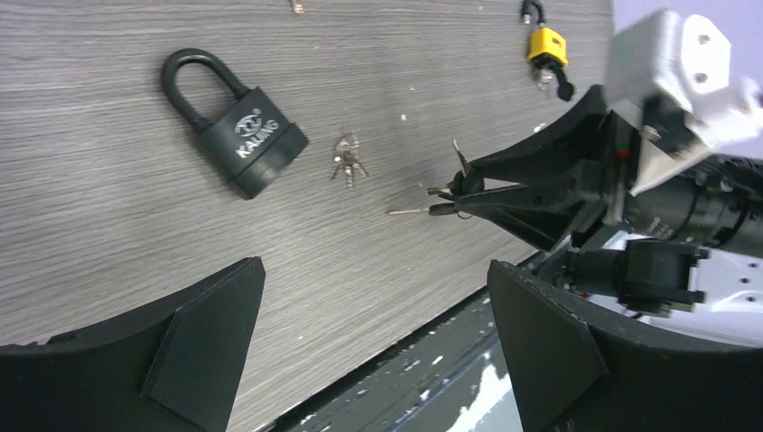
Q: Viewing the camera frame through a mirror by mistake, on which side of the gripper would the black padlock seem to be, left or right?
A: right
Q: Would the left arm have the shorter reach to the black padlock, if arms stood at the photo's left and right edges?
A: yes
